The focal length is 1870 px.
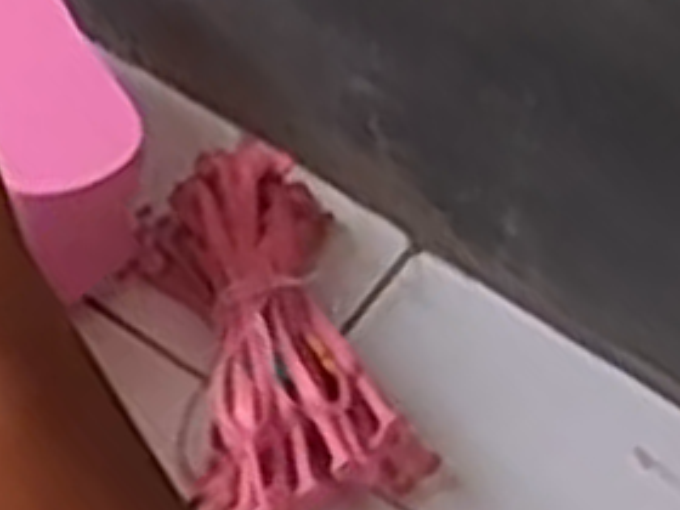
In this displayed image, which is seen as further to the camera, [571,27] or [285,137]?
[285,137]

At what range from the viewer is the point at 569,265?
92.4cm

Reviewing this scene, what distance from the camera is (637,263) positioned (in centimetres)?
89.3

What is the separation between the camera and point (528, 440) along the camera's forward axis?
925 mm

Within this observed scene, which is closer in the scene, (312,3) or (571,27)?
(571,27)

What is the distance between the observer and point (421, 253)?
0.98 meters

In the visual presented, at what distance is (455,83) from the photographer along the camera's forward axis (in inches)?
35.24

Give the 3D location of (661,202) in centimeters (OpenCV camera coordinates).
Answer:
(14.4, -2.3, 85.9)

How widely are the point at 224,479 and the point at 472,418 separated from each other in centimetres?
15.0

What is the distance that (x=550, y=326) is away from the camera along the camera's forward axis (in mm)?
953

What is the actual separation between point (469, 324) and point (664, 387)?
10.1 cm

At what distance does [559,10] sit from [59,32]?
0.23m

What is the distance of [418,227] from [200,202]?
0.398ft

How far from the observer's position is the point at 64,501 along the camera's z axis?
274 millimetres

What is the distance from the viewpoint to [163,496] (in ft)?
1.00

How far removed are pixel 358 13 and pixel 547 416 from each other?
219 millimetres

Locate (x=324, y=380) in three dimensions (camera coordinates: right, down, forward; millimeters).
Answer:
(-7, 58, 869)

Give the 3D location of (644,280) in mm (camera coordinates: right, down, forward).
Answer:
(143, 12, 895)

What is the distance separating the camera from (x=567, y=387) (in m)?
0.94

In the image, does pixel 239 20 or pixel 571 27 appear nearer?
pixel 571 27

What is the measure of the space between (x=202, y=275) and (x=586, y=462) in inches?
8.19
